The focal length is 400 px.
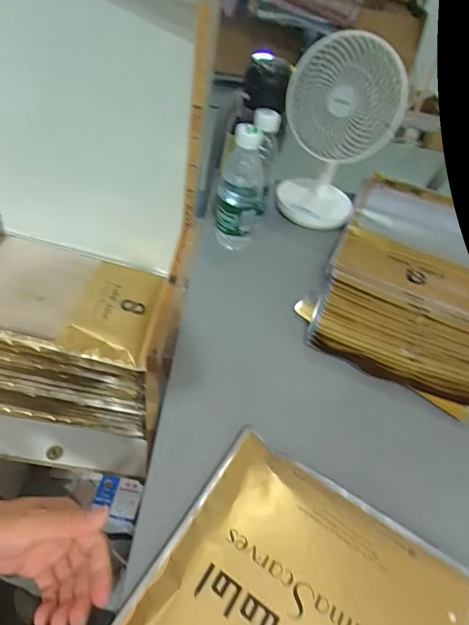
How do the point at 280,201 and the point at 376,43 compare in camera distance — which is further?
the point at 280,201

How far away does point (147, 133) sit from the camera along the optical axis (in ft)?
2.87

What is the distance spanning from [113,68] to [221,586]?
2.434ft

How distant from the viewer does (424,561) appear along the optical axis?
339 mm

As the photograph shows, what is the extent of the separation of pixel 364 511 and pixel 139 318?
1.460 ft

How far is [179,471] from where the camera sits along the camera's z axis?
0.39 metres

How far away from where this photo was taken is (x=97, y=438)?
0.76 metres

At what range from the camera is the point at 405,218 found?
2.352 feet

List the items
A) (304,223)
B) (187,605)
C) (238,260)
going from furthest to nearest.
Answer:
(304,223)
(238,260)
(187,605)

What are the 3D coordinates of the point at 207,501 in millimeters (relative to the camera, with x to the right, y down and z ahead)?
(-24, 167, 349)

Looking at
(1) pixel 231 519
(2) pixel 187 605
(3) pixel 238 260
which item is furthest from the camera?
(3) pixel 238 260

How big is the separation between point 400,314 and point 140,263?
0.49m

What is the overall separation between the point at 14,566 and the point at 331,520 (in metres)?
0.28

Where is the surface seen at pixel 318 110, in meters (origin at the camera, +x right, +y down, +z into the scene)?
(0.124, -0.299, 0.587)

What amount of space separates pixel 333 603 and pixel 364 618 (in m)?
0.03

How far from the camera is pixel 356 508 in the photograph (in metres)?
0.36

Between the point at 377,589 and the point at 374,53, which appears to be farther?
the point at 374,53

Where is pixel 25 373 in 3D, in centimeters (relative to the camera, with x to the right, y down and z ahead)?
(-33.9, 10.0, 64.3)

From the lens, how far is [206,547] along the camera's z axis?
0.32 meters

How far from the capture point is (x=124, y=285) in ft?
2.34

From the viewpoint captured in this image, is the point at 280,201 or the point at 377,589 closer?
the point at 377,589

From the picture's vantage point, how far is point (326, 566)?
320mm

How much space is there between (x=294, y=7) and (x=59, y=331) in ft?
8.21
